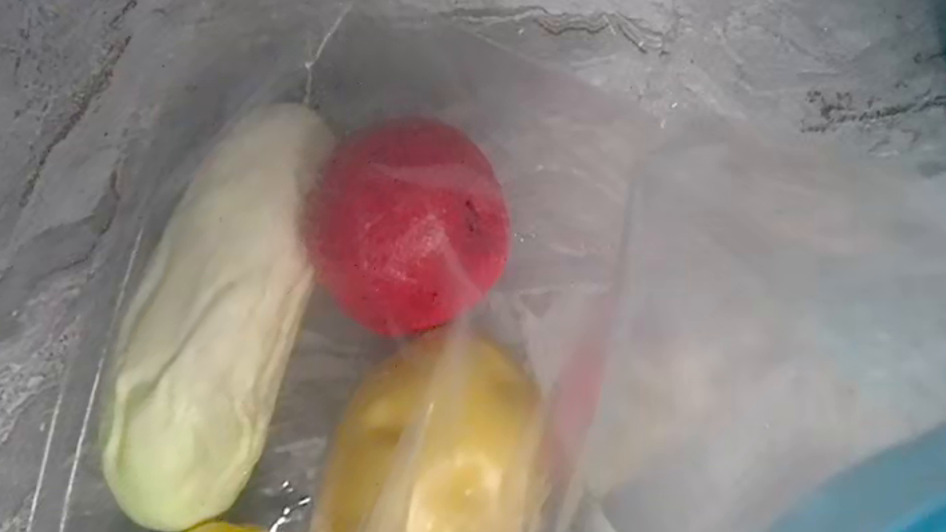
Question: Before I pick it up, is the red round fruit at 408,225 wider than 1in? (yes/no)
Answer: Yes.

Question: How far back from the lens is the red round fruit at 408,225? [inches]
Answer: ~10.4in.

